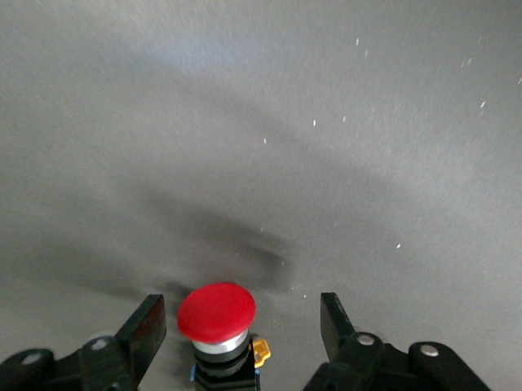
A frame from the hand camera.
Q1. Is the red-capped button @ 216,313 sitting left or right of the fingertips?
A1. Left

